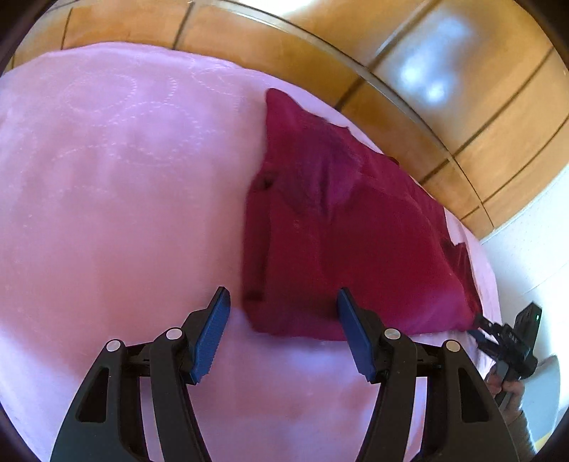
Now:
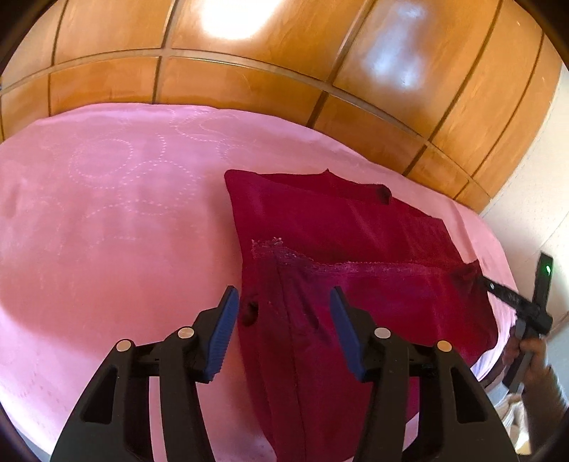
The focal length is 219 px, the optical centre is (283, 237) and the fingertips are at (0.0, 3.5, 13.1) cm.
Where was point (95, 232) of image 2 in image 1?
[62, 178]
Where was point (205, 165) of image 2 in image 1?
[217, 119]
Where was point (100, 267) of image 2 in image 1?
[55, 227]
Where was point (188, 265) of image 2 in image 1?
[172, 242]
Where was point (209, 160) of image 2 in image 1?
[223, 114]
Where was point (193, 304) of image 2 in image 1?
[170, 300]
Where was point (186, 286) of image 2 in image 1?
[164, 271]
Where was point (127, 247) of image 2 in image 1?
[96, 203]
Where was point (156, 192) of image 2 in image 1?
[150, 138]
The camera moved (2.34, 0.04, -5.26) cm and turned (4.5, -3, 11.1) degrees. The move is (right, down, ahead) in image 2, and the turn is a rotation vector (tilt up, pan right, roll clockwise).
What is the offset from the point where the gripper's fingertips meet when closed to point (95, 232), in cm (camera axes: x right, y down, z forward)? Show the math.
In image 1: (62, 178)
Lens distortion: too large to triangulate
Estimated depth ≈ 15.4 cm
Right of the camera ≈ -18.2 cm
Down from the camera ≈ -0.5 cm
Offset = (right, down, depth) − fingertips = (-18.2, -0.5, 15.4) − (0.0, 3.5, 13.1) = (-18.2, -4.0, 2.3) cm
Between the fingers? no
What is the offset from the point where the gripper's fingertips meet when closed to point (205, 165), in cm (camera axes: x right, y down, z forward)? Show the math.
In image 1: (217, 119)
Lens distortion: too large to triangulate
Estimated depth ≈ 26.9 cm
Right of the camera ≈ -10.4 cm
Down from the camera ≈ -9.6 cm
Offset = (right, down, depth) − fingertips = (-10.4, -9.6, 26.9) − (0.0, 3.5, 13.1) = (-10.4, -13.1, 13.8) cm
Between the fingers? no
